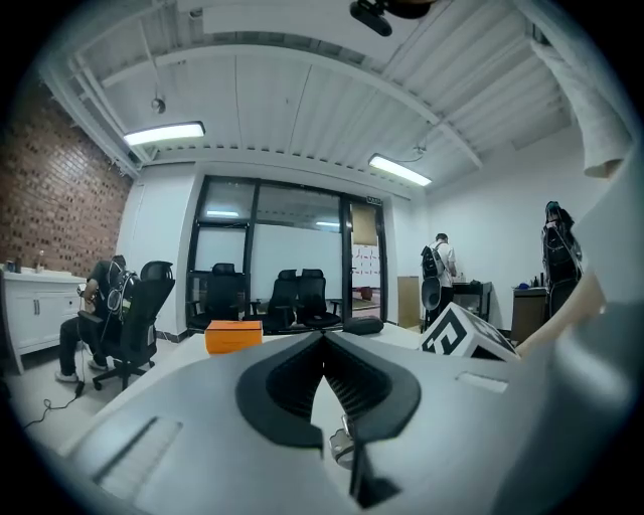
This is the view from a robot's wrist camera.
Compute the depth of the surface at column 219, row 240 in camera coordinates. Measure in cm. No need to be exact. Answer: The distance from the camera to the surface at column 219, row 240 is 208 cm.
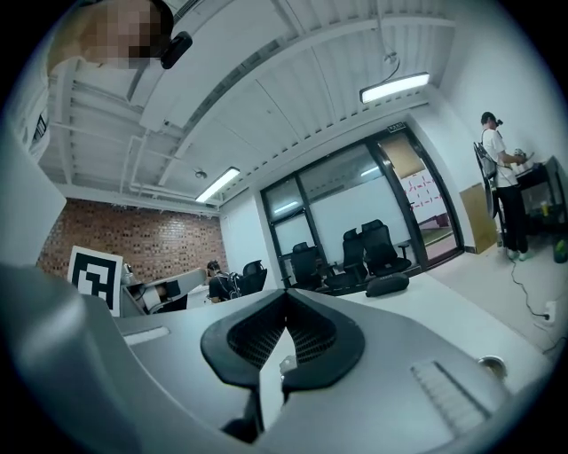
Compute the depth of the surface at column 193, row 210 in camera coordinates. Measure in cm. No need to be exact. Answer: The distance from the camera to the surface at column 193, row 210 is 271 cm.
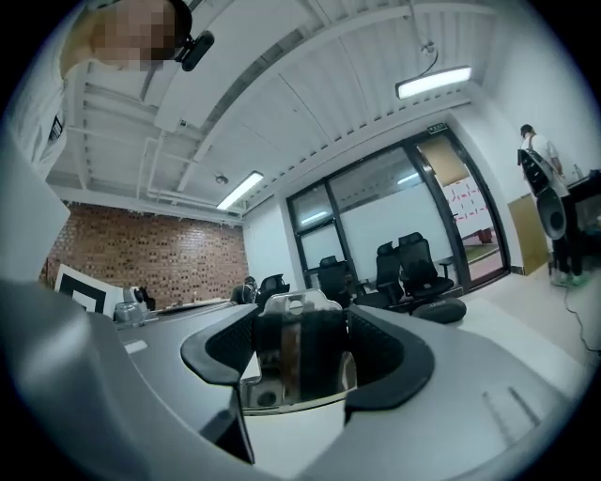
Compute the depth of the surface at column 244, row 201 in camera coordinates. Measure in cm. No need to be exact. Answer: The distance from the camera to the surface at column 244, row 201 is 322 cm.
